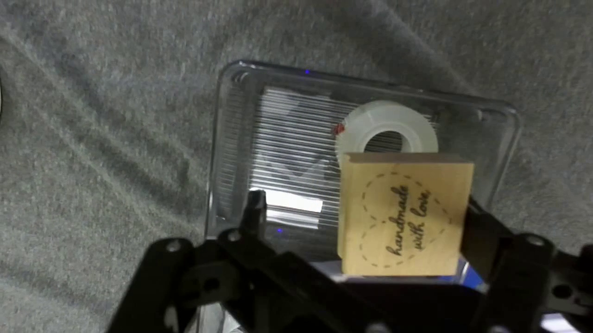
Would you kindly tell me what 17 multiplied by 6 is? 17 multiplied by 6 is 102.
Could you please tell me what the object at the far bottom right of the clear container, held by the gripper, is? A square wooden block
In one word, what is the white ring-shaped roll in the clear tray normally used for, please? Sticking
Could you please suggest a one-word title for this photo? Handmade
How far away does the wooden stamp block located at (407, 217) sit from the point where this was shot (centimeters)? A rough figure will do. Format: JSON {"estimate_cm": 14}
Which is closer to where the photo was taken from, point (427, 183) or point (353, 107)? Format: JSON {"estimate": "point (427, 183)"}
